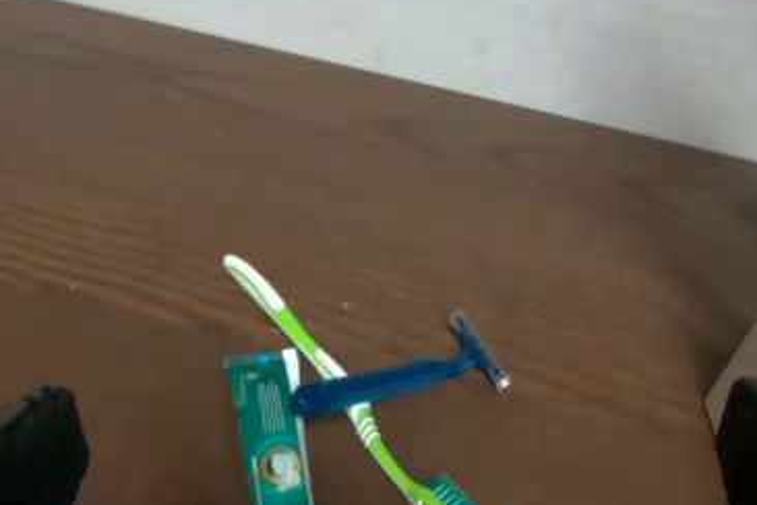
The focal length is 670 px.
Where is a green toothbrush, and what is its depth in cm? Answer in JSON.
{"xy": [437, 499], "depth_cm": 26.0}
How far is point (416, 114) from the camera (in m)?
0.567
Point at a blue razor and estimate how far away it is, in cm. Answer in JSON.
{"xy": [319, 398], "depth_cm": 28.2}
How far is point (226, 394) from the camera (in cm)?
29.5
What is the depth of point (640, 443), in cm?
31.5
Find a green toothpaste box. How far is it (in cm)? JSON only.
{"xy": [263, 375], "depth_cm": 29.3}
